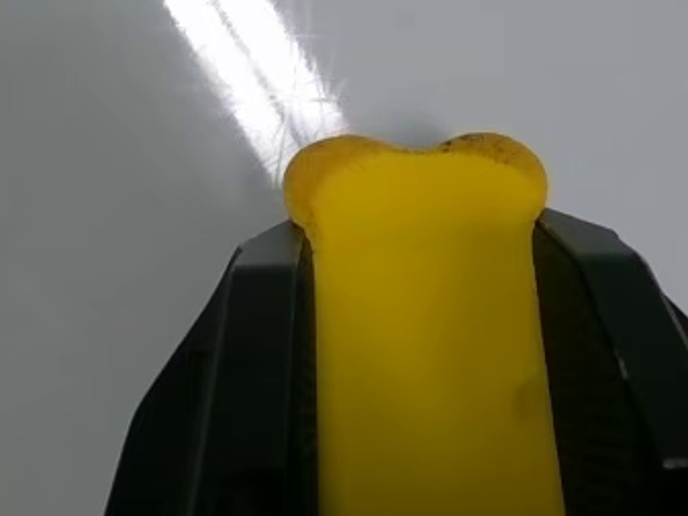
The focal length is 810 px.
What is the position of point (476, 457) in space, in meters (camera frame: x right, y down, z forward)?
(0.013, 0.019, 0.082)

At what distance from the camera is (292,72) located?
4.66 inches

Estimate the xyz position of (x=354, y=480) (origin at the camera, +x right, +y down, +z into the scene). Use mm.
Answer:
(1, 21, 80)

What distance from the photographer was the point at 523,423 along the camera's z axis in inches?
3.28

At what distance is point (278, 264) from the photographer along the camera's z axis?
83 mm

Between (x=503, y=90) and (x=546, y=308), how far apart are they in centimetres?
4.7

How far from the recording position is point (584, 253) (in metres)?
0.082

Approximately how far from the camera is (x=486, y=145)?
10.1 centimetres

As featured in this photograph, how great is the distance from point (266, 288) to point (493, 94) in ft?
0.194

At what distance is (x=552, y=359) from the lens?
3.33 inches

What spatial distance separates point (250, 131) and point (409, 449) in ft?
0.181

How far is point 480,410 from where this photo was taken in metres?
0.084

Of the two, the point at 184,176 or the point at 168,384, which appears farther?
the point at 184,176

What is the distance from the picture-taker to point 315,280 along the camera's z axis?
0.289ft

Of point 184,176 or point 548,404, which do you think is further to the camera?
point 184,176

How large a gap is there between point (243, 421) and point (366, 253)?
0.030 m

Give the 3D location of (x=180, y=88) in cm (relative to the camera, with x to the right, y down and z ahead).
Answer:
(-2.4, -2.5, 11.7)

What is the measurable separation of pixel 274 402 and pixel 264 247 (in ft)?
0.082

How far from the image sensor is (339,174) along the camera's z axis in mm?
94
